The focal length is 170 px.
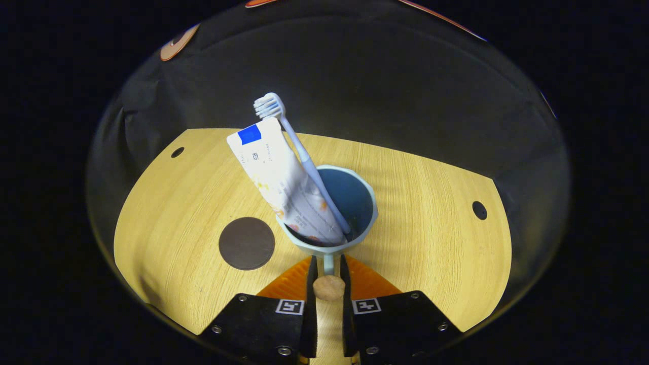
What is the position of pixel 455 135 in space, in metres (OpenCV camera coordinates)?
(0.288, -0.130, 0.257)

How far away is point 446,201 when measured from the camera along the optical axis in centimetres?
27.0

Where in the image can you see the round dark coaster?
[247, 243]

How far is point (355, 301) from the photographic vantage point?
0.060 metres

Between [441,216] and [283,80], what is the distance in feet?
1.477

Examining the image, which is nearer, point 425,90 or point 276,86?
point 425,90

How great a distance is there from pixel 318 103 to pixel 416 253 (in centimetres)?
37.9

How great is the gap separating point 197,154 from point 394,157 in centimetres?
53.3

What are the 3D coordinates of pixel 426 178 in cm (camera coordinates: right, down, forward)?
(22.2, -2.1, 30.6)

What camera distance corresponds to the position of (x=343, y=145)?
36.5 centimetres

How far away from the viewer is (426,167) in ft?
1.068

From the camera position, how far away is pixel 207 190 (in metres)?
0.287

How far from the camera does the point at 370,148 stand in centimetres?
35.9

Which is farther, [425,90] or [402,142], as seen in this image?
[402,142]

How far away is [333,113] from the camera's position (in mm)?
327

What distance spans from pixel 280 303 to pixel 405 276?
0.705ft

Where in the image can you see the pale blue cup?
(367,213)

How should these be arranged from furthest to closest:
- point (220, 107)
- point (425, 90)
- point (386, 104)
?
1. point (220, 107)
2. point (386, 104)
3. point (425, 90)

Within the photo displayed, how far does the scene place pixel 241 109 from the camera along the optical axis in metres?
0.354
